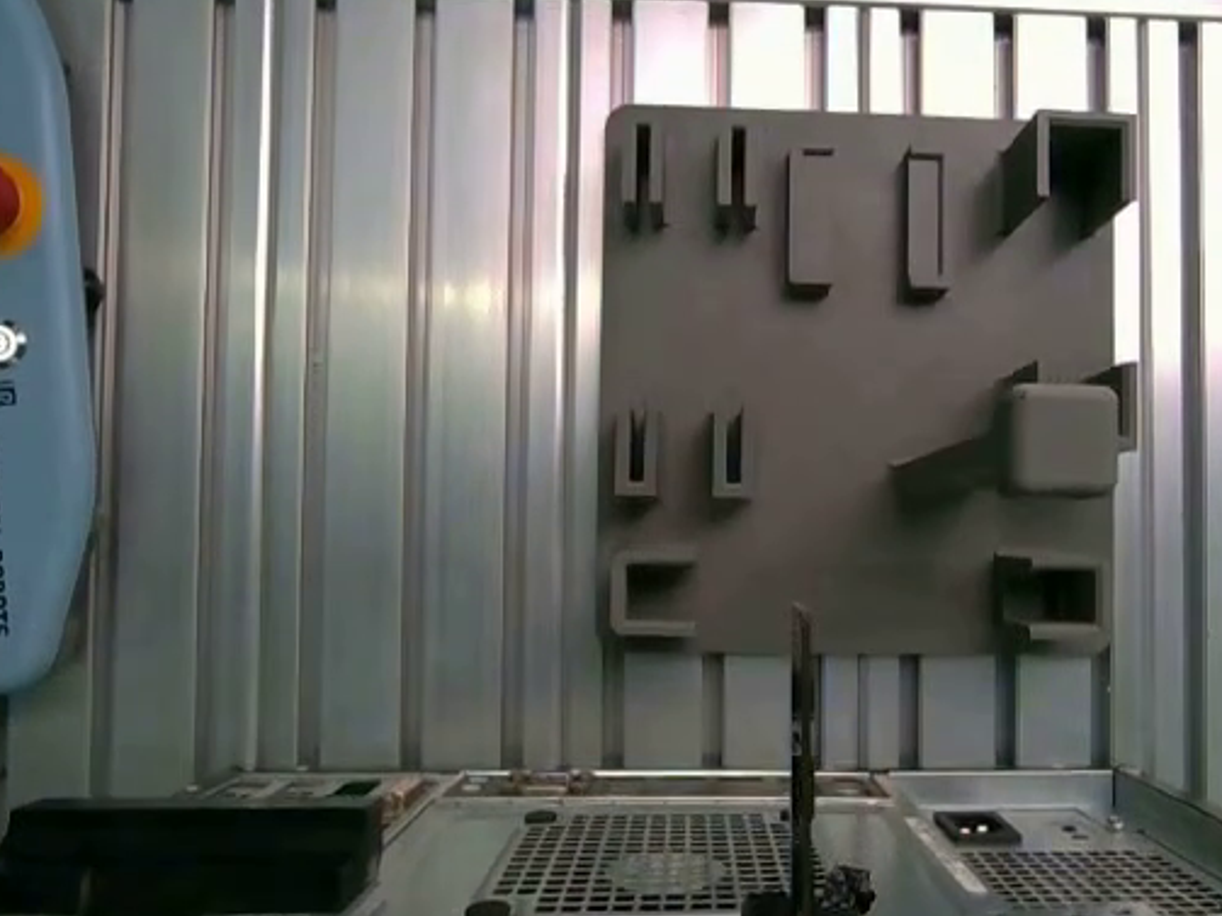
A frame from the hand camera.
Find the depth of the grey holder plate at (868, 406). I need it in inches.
Approx. 15.0 inches.
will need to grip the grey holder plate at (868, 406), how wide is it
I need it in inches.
Approx. 7.8 inches.
